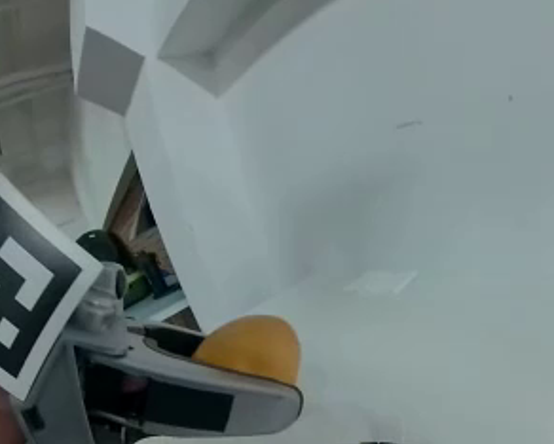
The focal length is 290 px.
the food at [253, 350] distance from viewpoint: 17.1 centimetres
the point at [148, 122] depth estimate: 91.7 centimetres
the point at [425, 279] depth (from camera): 46.0 centimetres
measured depth of the point at [526, 300]: 27.3 centimetres
Distance (the food at [253, 350], the point at [425, 279]): 40.3 centimetres
real distance the point at [412, 69] to the point at [526, 300]: 41.0 centimetres
closer to viewer the point at [412, 69] vs the point at [289, 99]: the point at [412, 69]
